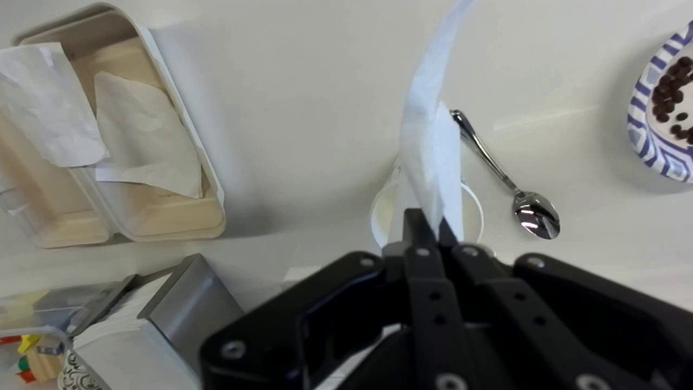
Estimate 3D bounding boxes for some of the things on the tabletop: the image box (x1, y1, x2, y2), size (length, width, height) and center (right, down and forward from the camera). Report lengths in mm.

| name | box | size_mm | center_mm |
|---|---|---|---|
| silver metal spoon | [450, 110, 560, 239] | [152, 32, 24] | [154, -13, 393] |

